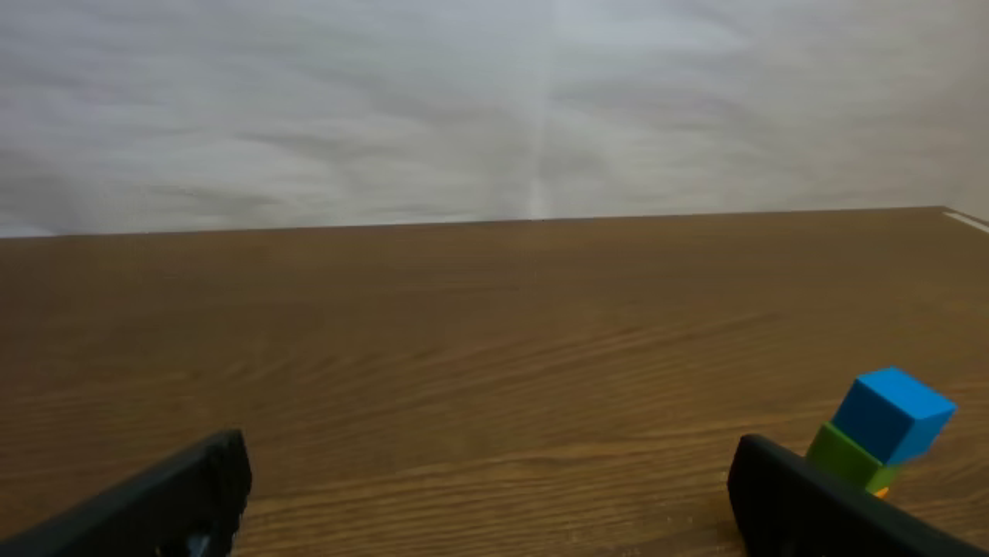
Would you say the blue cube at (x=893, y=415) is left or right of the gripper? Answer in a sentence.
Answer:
Horizontally, the blue cube at (x=893, y=415) is offset from the gripper to the right.
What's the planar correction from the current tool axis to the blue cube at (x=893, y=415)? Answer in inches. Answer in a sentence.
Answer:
The alignment correction needed for the blue cube at (x=893, y=415) in the gripper frame is 6.5 inches right and 2.7 inches down.
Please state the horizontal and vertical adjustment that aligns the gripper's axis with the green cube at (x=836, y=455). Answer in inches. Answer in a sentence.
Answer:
To center the green cube at (x=836, y=455) on the tool axis, the gripper moves 6.2 inches right and 4.1 inches down.
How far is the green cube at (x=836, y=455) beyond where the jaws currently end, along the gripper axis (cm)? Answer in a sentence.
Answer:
Ignoring sideways offset, the green cube at (x=836, y=455) is ahead of the fingertips along the gripper's pointing direction by 11.1 centimeters.
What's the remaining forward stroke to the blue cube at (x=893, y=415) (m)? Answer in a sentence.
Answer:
For the fingertips to be even with the blue cube at (x=893, y=415), the arm must advance 0.102 meters.
